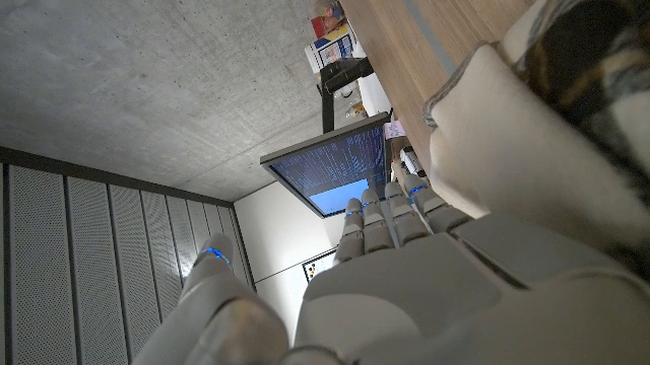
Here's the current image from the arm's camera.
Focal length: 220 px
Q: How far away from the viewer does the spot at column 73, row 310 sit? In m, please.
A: 1.026 m.
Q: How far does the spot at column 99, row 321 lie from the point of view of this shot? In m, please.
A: 1.094 m.
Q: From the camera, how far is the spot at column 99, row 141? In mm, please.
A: 1213 mm.
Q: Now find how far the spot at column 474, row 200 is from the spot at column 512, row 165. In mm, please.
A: 44 mm.
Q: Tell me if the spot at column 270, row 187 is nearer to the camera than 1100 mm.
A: Nope.
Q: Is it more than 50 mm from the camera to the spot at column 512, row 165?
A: Yep.
